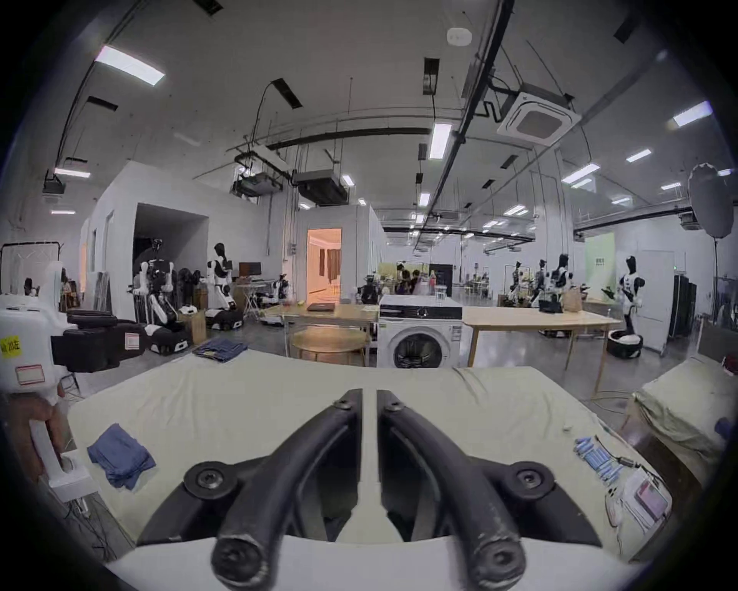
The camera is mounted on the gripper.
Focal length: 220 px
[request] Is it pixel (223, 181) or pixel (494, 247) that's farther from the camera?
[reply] Pixel (494, 247) is further.
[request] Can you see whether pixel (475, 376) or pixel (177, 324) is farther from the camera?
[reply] It would be pixel (177, 324).
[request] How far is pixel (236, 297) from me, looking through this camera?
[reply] Roughly 14.1 feet.
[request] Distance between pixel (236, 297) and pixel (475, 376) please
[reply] Somewhere around 15.9 feet.
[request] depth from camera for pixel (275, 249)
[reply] Around 19.9 feet.
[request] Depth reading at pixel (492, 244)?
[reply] Roughly 24.3 feet.
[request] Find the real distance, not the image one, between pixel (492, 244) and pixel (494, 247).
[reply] roughly 0.5 feet
